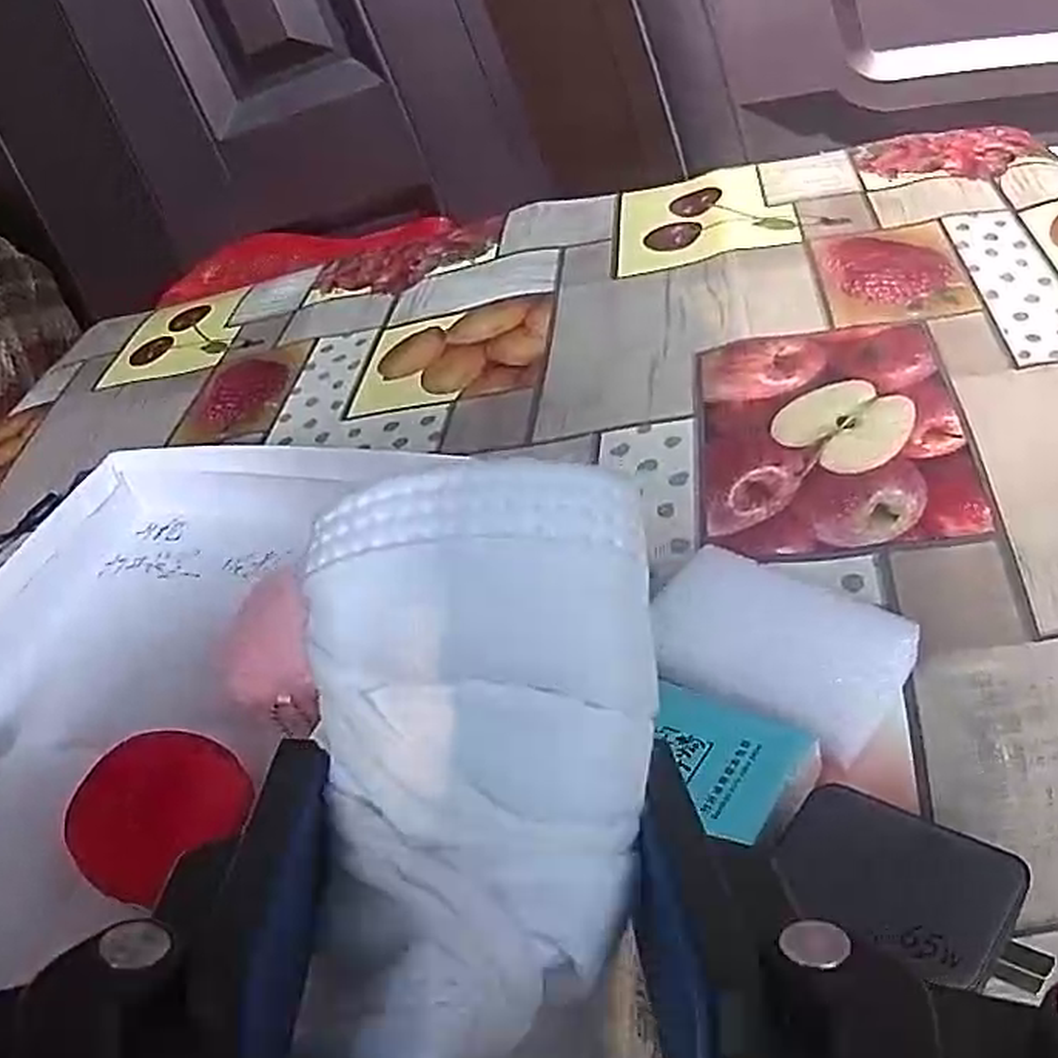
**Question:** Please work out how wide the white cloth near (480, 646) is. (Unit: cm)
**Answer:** 3.5cm.

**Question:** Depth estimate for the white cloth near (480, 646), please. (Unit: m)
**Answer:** 0.100m.

